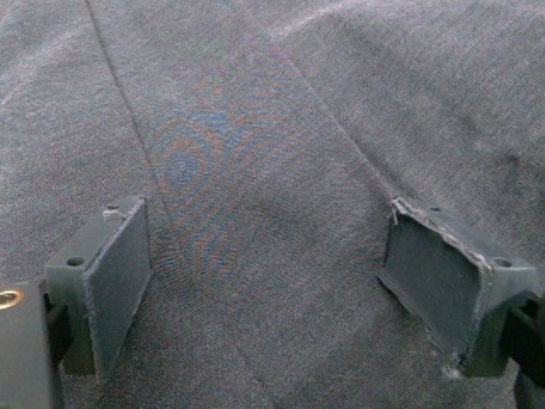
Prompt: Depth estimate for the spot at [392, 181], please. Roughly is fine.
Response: 11 cm

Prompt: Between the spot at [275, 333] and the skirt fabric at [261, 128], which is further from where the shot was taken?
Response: The skirt fabric at [261, 128]

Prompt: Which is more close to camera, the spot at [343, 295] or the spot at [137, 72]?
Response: The spot at [343, 295]

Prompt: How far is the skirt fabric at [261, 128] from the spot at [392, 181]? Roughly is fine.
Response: 4 cm

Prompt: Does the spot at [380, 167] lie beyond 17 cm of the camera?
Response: No

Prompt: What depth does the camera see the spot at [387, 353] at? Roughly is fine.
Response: 9 cm

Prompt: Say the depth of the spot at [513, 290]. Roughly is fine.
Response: 7 cm

